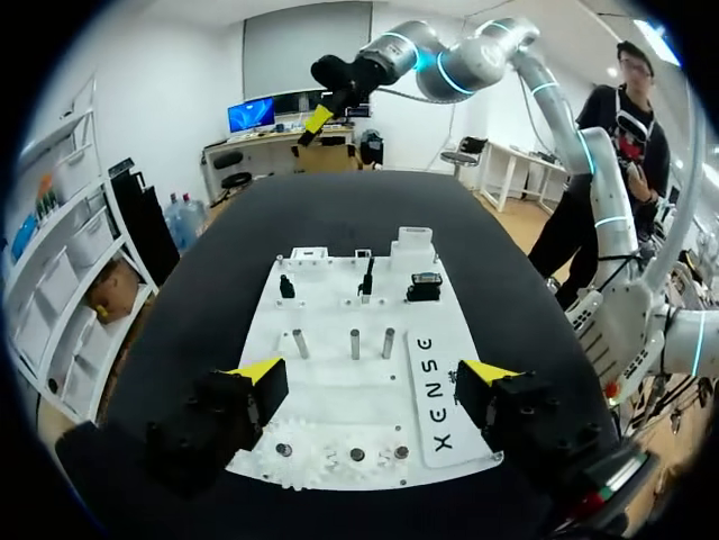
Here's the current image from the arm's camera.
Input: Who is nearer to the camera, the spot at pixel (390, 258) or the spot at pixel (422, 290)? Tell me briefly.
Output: It's the spot at pixel (422, 290).
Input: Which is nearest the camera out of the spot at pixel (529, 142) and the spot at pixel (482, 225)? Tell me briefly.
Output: The spot at pixel (482, 225) is closer to the camera.
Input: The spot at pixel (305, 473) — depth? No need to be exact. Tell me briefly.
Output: The spot at pixel (305, 473) sits about 13 centimetres away.
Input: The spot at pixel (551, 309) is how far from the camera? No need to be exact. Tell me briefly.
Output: The depth is 28 centimetres.
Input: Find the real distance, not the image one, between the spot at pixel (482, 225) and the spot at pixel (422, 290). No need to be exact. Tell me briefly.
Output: It comes to 31 centimetres.
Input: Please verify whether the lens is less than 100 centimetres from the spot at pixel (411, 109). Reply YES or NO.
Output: NO
